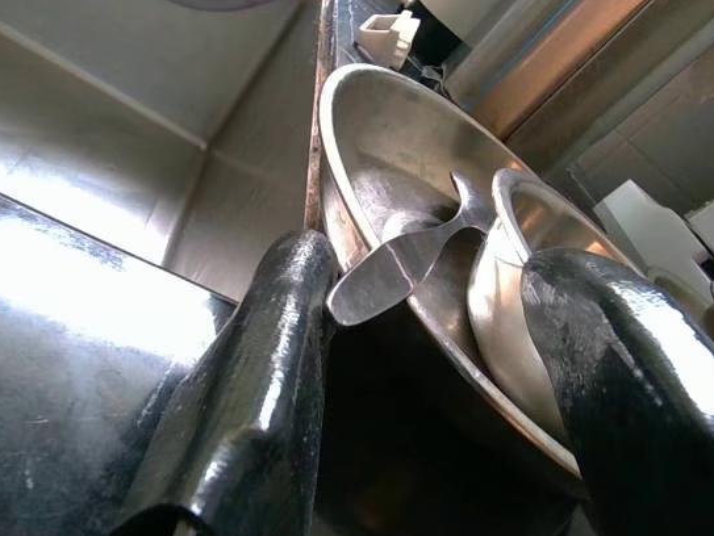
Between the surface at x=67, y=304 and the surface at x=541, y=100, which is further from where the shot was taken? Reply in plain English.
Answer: Farther: the surface at x=541, y=100
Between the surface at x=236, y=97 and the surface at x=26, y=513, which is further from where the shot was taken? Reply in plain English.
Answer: Farther: the surface at x=236, y=97
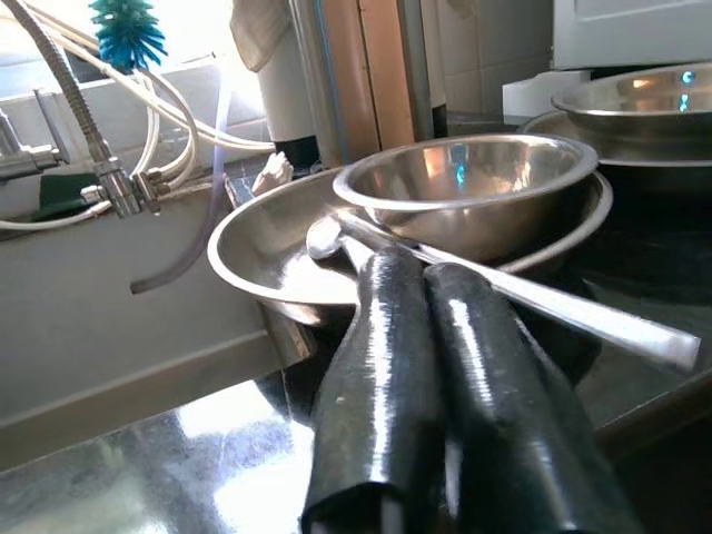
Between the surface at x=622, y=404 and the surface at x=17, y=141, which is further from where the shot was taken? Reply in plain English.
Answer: Farther: the surface at x=17, y=141
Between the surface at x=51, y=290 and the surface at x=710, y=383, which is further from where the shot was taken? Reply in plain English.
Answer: Farther: the surface at x=51, y=290
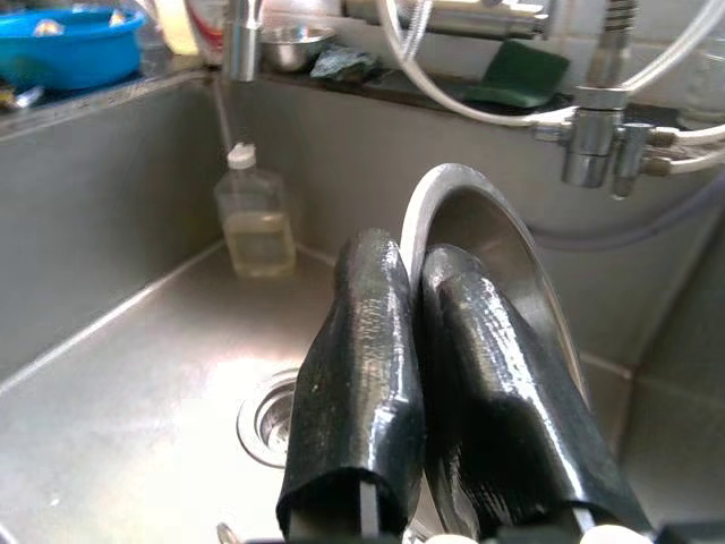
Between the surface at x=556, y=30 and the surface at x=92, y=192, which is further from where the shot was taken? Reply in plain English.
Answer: Farther: the surface at x=92, y=192
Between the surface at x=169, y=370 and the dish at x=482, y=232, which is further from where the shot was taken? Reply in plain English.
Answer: Farther: the surface at x=169, y=370
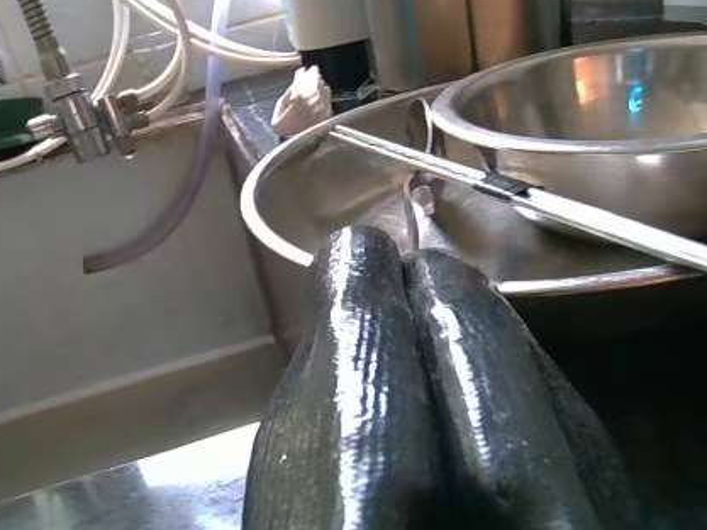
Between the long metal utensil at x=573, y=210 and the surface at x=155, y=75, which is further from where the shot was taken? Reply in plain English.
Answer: Farther: the surface at x=155, y=75
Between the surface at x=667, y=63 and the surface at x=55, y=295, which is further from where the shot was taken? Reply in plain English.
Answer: Farther: the surface at x=55, y=295
